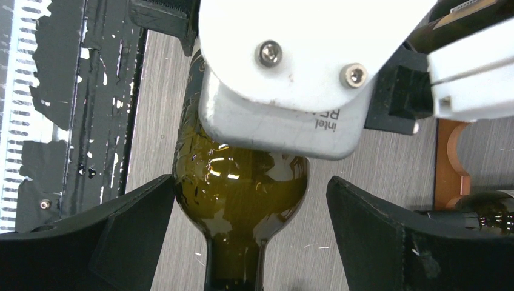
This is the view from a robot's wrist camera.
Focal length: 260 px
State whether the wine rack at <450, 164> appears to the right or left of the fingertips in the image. Right
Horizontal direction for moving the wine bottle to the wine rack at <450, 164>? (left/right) Right
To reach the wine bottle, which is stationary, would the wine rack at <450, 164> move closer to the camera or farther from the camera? Closer
